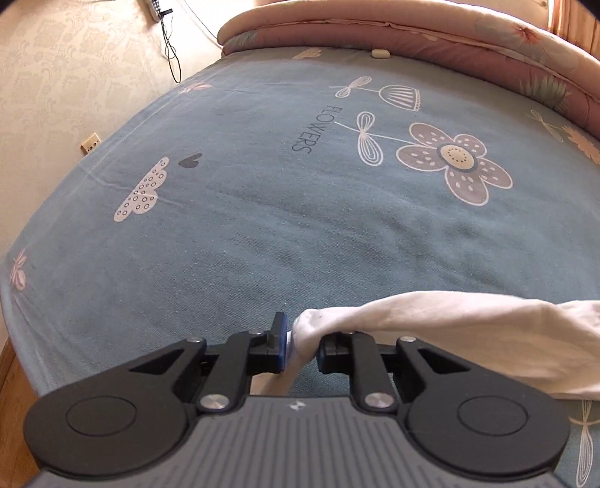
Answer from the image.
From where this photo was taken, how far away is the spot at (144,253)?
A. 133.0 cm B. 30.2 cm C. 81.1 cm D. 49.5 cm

B.

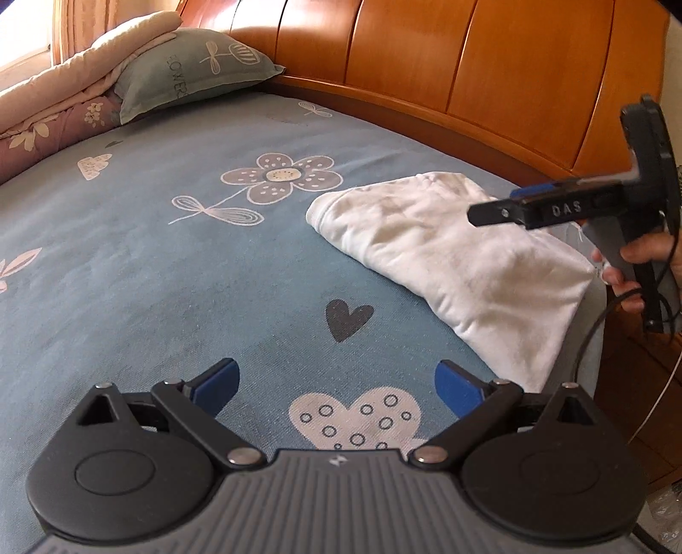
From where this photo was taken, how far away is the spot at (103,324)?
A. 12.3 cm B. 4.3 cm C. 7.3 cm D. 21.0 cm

D.

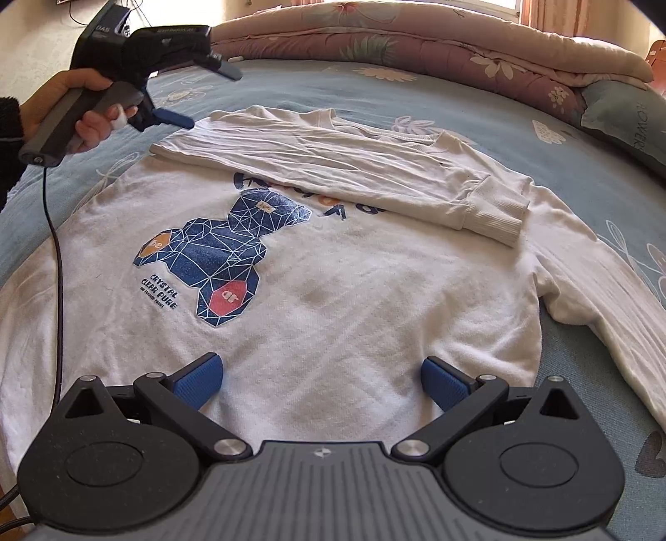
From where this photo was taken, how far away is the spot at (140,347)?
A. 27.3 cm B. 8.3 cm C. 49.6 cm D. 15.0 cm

D.

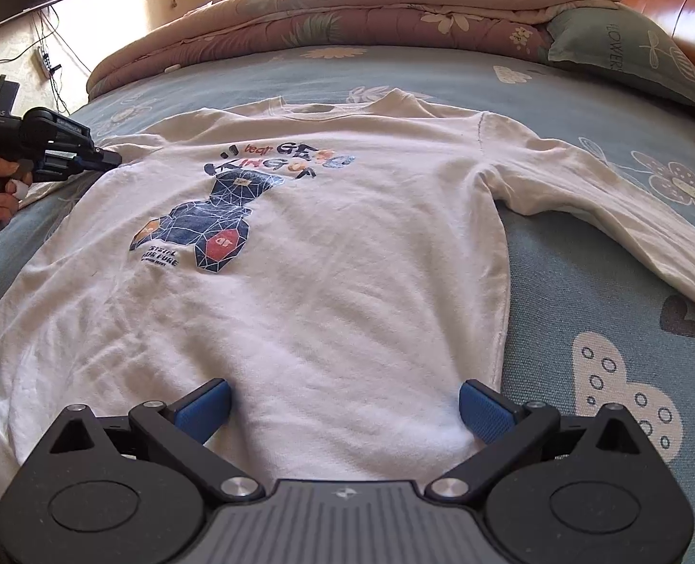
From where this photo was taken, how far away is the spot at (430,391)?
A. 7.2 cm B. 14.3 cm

B.

